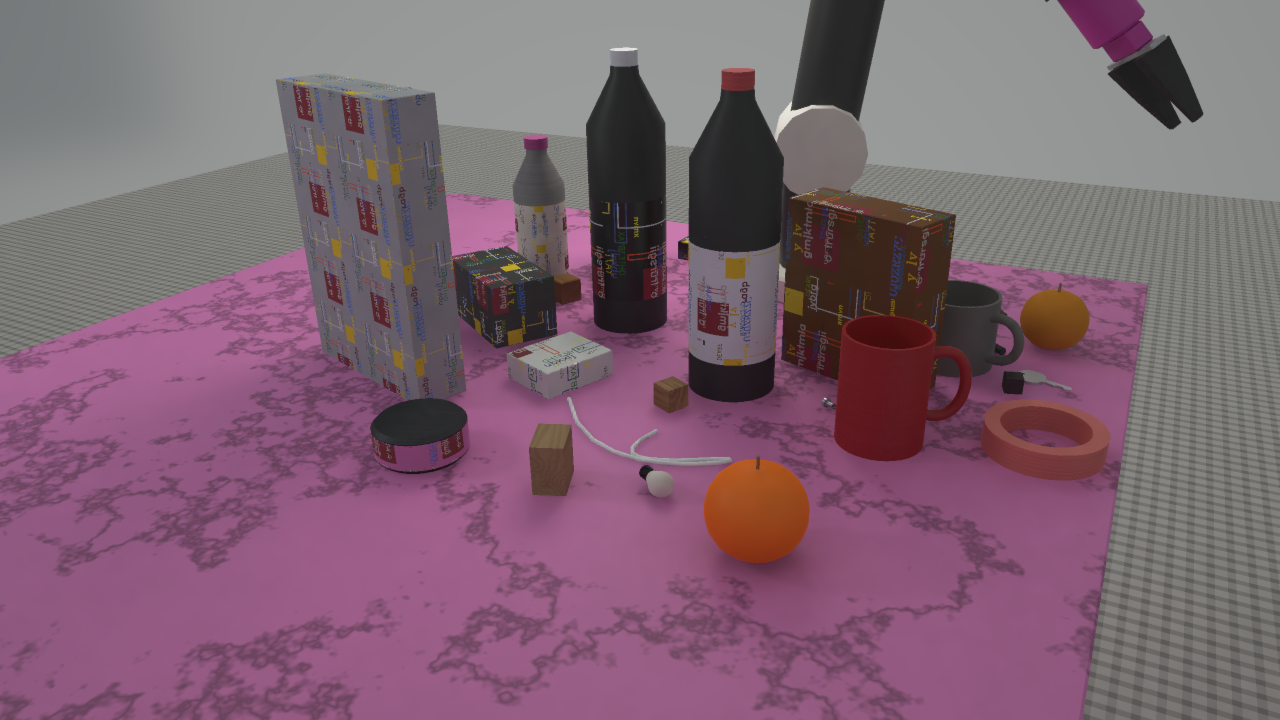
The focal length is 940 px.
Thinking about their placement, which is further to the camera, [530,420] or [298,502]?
[530,420]

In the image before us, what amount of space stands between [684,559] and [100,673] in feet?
1.294

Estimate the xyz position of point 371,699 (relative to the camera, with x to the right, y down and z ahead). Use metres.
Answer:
(-0.165, 0.208, 0.579)

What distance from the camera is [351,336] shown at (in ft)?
3.270

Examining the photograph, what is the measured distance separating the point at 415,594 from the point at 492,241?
0.841 metres

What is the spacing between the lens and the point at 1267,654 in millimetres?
1753

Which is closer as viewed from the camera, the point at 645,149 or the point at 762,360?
the point at 762,360

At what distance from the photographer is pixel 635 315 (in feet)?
3.568

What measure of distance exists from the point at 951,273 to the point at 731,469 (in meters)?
0.703

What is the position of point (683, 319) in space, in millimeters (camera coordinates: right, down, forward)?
(52, -49, 1133)

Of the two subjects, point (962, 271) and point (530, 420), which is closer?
point (530, 420)

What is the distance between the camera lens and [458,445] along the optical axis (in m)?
0.829

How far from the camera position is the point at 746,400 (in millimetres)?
934

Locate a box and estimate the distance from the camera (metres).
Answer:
(505, 296), 1.046 metres

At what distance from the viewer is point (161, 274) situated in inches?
152.09

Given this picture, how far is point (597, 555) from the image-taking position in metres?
0.708

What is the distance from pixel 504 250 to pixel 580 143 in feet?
16.722

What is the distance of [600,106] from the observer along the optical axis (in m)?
1.014
